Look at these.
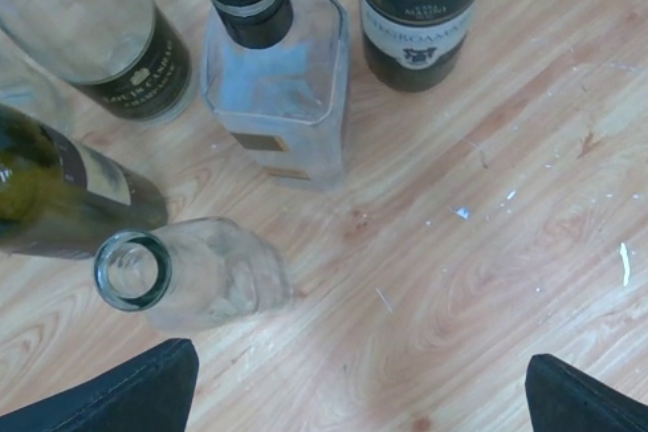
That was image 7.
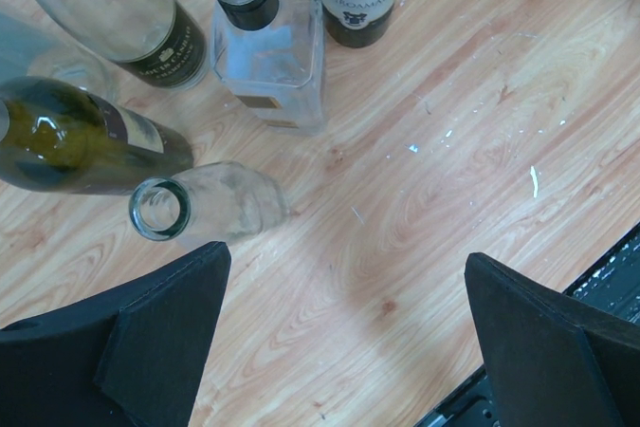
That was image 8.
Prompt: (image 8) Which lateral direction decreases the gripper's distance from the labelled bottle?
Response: left

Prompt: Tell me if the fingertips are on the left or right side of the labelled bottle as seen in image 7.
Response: right

